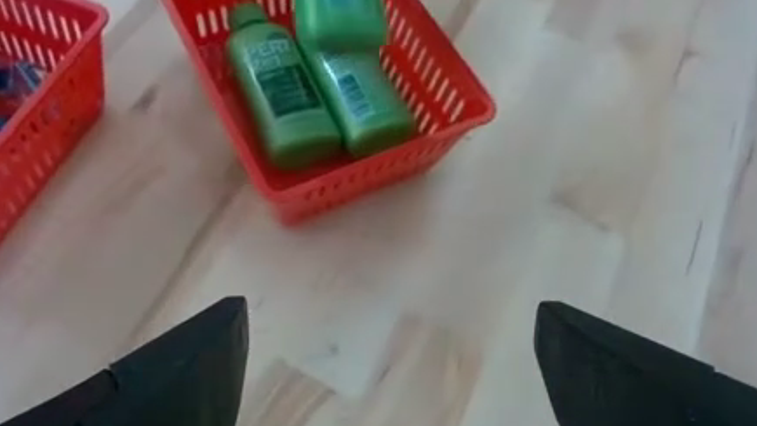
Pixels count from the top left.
Operator: Teleop check: in the wrist view, should I jog up or down to line up with the red basket at pixel <451, 80>, and how far, in m? A rough figure will do. Tell me briefly.
Robot: Go 0.03 m up.
Operator: what's the forward distance to the red basket at pixel <451, 80> from the fingertips along the approach axis
Measure in m. A rough figure will do. Tell me briefly.
Robot: I'd say 0.19 m.
Operator: Is it a move to the right to line the TCP up with the red basket at pixel <451, 80>? Reply YES or NO.
Robot: YES
